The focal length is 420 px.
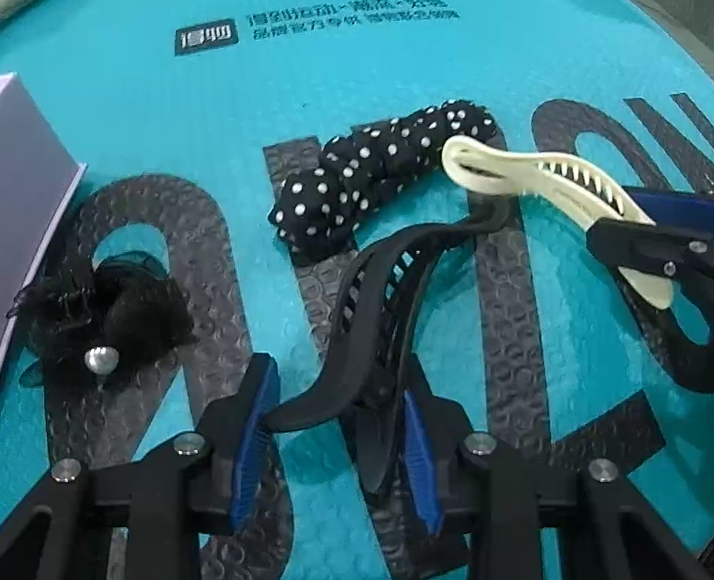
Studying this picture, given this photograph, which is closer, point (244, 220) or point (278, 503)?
point (278, 503)

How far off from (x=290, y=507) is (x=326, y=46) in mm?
220

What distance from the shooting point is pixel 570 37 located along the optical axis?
233 millimetres

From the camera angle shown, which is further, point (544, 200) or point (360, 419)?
point (544, 200)

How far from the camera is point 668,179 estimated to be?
18.0 cm

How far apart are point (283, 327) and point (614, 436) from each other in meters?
0.125

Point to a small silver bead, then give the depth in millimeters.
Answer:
(101, 360), 113 millimeters

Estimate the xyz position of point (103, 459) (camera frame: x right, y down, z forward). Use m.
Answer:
(-0.082, 0.058, 0.111)

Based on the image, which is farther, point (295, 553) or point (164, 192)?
point (164, 192)

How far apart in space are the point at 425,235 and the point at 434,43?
15.4 centimetres

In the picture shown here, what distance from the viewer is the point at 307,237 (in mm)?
140

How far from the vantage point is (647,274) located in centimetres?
12.5

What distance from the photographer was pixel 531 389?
0.131 m

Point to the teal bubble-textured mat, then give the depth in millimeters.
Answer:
(349, 90), 187 millimeters

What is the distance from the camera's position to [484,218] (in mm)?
152

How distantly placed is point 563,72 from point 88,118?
28.0 centimetres

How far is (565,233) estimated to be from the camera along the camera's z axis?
15.9 centimetres

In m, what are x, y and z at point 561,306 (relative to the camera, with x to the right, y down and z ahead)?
(0.077, 0.007, 0.145)

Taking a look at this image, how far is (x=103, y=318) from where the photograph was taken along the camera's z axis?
11.3cm
